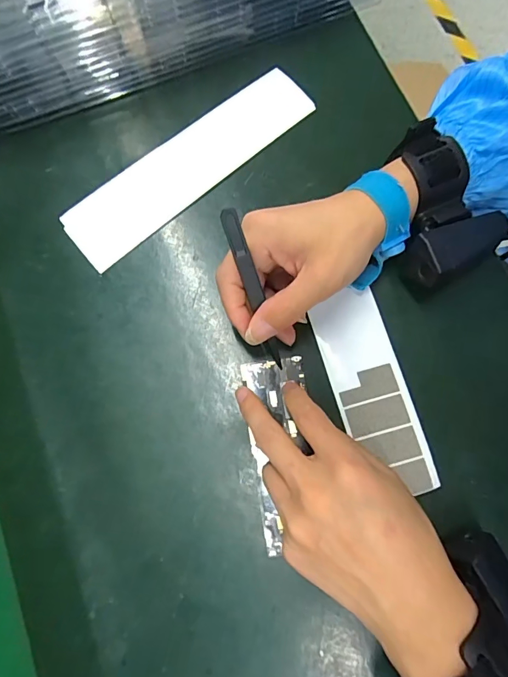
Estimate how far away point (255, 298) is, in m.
0.25
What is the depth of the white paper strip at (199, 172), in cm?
32.1
